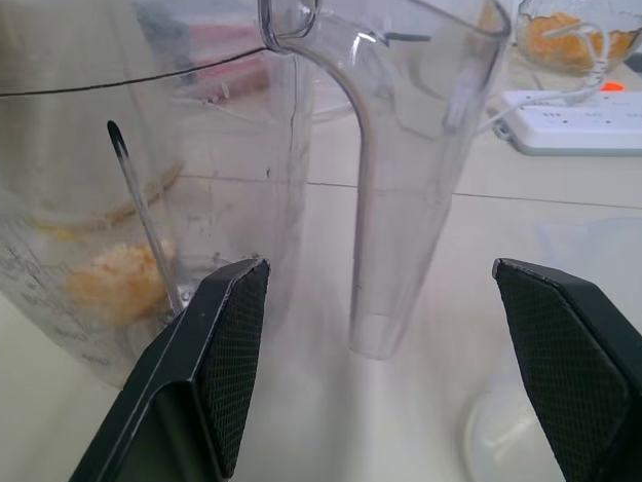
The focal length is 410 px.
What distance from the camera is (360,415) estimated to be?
18.5 cm

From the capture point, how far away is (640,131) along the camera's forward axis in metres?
0.383

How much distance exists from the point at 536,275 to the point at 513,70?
0.514 m

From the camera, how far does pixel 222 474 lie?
0.066m

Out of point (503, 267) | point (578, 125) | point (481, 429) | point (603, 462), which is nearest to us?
point (603, 462)

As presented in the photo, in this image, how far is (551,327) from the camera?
7.5 centimetres

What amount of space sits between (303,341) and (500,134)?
0.305 metres

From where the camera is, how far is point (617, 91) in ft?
1.423

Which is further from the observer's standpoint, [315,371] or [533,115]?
[533,115]

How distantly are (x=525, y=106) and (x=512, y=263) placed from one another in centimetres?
37.8

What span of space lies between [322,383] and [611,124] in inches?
15.05

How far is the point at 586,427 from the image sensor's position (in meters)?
0.065

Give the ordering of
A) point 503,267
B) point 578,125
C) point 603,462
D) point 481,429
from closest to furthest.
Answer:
1. point 603,462
2. point 503,267
3. point 481,429
4. point 578,125

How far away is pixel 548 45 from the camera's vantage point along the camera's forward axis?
503 mm

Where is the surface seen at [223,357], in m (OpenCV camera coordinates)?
(-0.016, 0.019, 0.067)

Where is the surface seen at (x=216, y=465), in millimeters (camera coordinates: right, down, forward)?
(-17, 36, 64)

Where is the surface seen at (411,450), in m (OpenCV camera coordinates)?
(0.040, 0.092, 0.175)

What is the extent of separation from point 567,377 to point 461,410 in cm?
13.6

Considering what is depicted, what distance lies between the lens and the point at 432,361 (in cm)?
20.9

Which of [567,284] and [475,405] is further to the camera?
[475,405]

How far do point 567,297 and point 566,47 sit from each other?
562mm

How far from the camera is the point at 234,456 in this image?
0.232 feet

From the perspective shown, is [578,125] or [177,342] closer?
[177,342]
